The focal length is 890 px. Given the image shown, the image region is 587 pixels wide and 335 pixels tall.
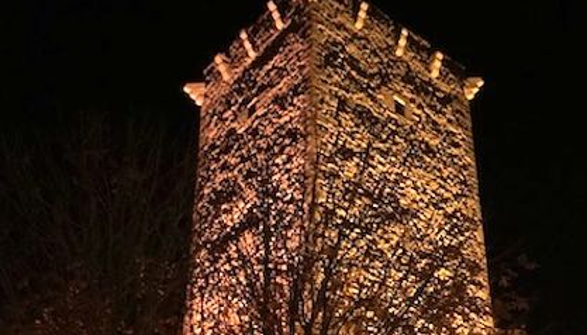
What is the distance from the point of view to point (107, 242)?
986cm

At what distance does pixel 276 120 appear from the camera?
11165mm

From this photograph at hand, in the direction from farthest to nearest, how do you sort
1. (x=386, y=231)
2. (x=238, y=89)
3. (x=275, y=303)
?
(x=238, y=89) → (x=386, y=231) → (x=275, y=303)

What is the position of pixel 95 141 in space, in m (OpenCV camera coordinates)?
(-2.37, -0.31, 10.75)

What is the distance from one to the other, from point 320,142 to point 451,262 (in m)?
2.35

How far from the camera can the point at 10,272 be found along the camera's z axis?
977 cm

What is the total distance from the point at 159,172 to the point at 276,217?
171cm

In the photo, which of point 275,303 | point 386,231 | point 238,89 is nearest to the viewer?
point 275,303

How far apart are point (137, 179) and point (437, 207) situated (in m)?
3.86

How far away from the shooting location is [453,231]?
11532 millimetres

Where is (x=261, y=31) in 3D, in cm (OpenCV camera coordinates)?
(-45, -190, 1252)

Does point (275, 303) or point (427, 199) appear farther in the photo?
point (427, 199)

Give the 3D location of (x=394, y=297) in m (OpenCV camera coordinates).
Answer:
(1.12, 1.44, 9.75)

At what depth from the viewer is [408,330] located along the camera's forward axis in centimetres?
939

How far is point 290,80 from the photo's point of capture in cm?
1128

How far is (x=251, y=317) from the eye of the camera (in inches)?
353

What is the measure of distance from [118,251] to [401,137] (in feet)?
13.3

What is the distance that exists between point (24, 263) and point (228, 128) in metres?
3.51

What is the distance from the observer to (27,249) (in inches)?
398

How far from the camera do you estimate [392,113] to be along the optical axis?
38.6 feet

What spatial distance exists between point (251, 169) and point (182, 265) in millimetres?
1730

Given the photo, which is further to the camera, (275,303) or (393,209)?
(393,209)
